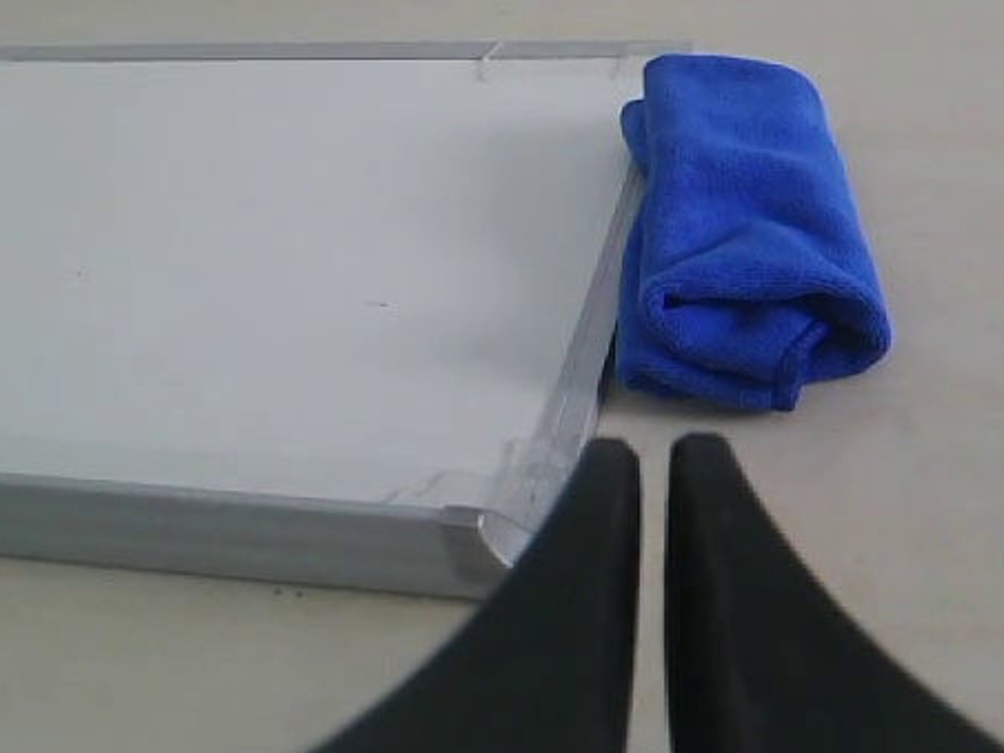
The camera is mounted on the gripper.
[request] Does the cloth surpass 7in in width?
[reply] No
